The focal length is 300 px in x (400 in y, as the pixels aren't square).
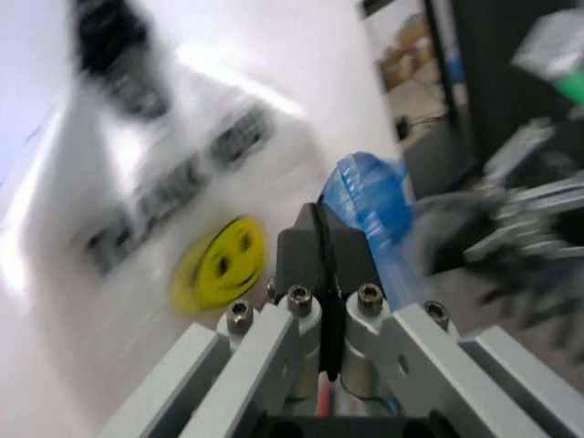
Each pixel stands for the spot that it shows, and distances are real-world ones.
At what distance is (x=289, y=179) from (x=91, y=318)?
0.23 metres

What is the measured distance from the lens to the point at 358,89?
0.57 meters

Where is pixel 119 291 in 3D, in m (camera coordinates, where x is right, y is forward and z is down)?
(-0.158, 0.271, 0.049)

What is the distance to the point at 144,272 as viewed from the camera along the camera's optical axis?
0.28m

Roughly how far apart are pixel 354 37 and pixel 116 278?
20.36 inches

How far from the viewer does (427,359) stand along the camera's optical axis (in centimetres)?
6.6

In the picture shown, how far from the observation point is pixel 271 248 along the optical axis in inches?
14.34

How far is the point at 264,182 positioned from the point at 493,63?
59.4 centimetres

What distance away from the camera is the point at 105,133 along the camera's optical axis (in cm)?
28.6

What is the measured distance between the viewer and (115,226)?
276 mm

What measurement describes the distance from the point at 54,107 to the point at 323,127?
362 millimetres

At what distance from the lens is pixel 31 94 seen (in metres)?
0.28

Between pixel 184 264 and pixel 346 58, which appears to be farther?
pixel 346 58

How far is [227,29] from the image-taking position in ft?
1.35

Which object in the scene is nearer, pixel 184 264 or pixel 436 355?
pixel 436 355

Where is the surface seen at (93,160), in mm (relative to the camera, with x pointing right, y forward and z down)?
(-183, 273, -41)

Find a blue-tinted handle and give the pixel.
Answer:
[365, 196]

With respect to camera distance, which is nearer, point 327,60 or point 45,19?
point 45,19
